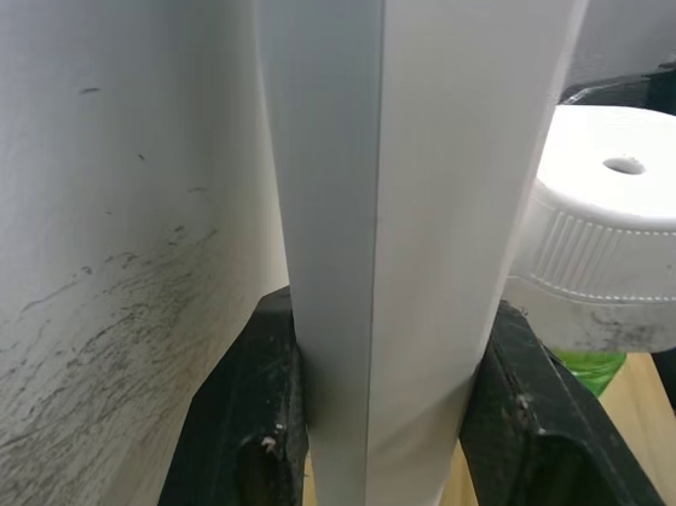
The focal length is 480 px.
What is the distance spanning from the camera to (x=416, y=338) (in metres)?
0.064

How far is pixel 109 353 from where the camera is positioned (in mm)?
87

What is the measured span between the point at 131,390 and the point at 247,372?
44 millimetres

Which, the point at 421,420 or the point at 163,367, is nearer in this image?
the point at 421,420

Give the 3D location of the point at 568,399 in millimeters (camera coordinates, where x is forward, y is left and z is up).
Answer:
(62, -30, -19)

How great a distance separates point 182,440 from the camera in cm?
6.0

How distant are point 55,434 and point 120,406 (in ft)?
0.049

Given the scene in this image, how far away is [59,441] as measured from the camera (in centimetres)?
8.0

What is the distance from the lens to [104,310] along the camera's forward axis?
0.084 metres

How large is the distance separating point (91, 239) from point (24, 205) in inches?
0.53

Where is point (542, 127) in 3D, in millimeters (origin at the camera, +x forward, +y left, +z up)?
(55, -23, 14)

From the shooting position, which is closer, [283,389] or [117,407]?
[283,389]

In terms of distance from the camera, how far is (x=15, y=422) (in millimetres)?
71

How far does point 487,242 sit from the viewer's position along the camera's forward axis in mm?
58

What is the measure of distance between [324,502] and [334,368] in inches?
1.68

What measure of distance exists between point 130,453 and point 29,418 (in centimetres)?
3.0

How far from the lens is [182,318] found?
0.106 metres

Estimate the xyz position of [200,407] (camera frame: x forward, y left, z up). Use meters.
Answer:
(0.063, 0.018, -0.020)

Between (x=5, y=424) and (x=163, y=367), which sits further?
(x=163, y=367)

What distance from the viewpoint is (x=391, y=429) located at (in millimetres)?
75

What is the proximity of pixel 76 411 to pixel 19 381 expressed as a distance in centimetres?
1.5
